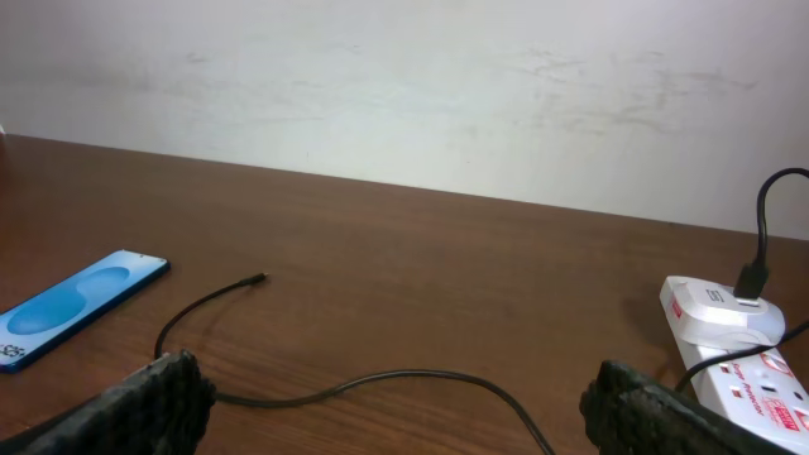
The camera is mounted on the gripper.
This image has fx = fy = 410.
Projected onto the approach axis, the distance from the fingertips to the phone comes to 213 mm.
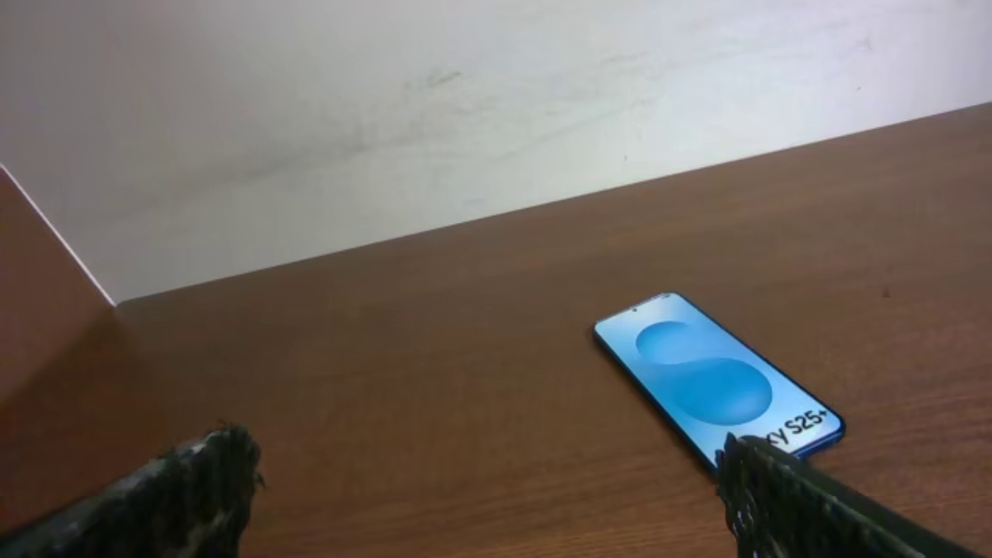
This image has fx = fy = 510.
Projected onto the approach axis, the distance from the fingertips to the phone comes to 173 mm.
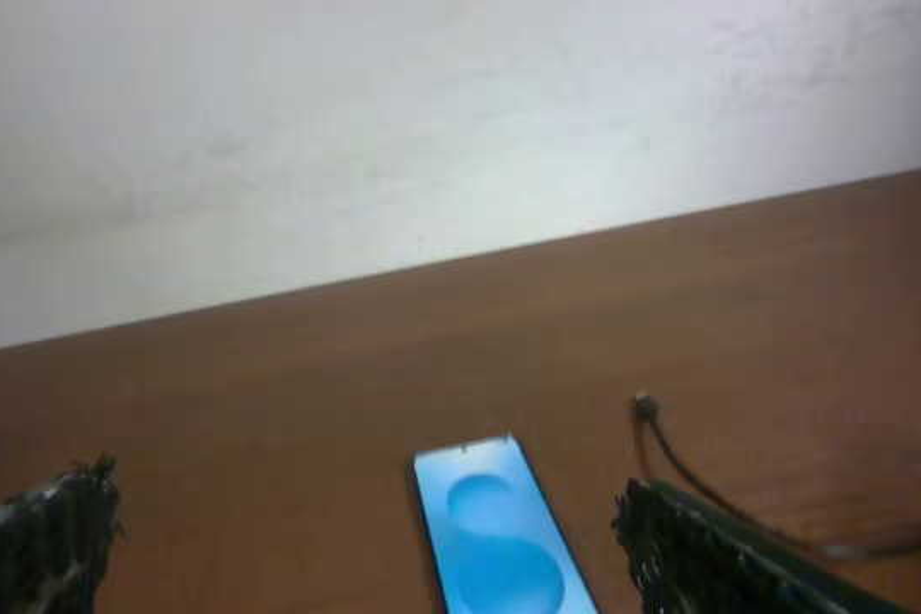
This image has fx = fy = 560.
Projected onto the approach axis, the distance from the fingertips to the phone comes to 140 mm.
